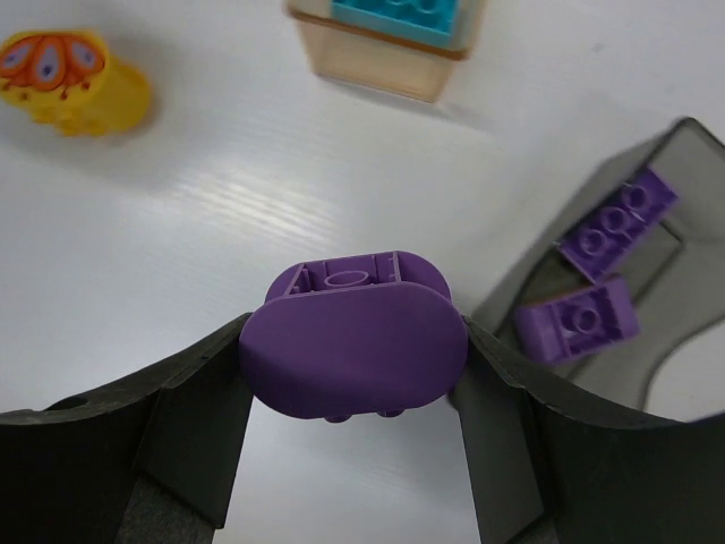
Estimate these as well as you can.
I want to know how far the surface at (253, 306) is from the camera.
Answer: 24.6 centimetres
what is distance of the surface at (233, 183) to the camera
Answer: 24.5 centimetres
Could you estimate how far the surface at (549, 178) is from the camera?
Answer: 24.9 centimetres
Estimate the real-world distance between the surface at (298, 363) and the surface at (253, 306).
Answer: 13.4 centimetres
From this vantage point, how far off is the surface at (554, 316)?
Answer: 22.2 centimetres
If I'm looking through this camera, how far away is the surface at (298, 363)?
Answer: 12.0 centimetres
